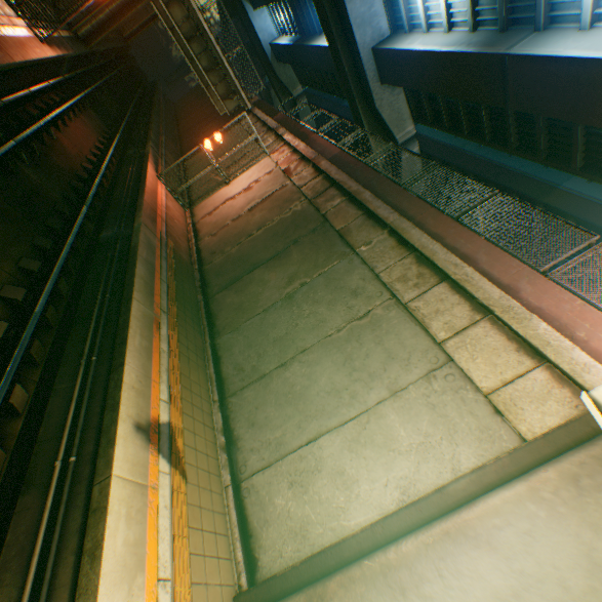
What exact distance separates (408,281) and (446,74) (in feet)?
46.4

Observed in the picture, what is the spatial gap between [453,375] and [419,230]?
378 centimetres

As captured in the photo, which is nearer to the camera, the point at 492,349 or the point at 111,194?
the point at 492,349

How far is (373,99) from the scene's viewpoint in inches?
878

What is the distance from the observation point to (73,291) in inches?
302

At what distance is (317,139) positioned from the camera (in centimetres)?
1506

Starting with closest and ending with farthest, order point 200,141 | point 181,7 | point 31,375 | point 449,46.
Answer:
point 31,375
point 449,46
point 181,7
point 200,141

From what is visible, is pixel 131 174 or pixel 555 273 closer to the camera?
pixel 555 273

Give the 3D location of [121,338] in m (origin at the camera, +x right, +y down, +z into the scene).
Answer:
(-3.51, 0.75, 6.27)

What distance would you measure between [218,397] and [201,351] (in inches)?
60.0

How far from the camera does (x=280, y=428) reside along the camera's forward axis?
258 inches

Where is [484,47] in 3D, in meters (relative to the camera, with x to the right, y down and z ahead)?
(7.34, -10.14, 13.77)

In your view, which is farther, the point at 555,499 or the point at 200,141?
the point at 200,141

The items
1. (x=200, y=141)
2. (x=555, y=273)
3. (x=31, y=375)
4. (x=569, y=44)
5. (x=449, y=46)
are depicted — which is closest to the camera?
(x=31, y=375)

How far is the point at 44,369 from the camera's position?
19.0ft

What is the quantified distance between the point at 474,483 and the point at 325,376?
3.16 metres

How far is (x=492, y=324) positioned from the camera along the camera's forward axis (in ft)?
19.4

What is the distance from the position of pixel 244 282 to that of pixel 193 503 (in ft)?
21.3

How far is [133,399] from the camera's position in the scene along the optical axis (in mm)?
5319

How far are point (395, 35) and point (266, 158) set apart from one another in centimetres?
1190

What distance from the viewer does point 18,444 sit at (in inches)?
184

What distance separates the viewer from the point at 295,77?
141ft

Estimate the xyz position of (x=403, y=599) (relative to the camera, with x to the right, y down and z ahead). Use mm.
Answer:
(1136, 3322, 3584)
